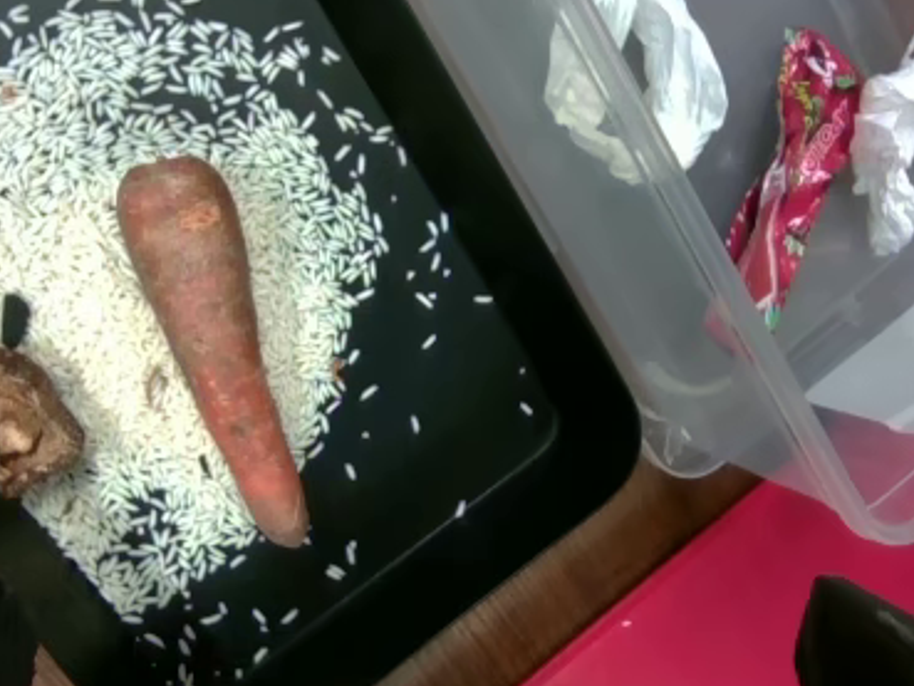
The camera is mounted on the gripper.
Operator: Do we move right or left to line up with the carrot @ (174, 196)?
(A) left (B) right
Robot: A
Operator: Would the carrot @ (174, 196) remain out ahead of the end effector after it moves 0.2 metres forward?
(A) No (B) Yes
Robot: A
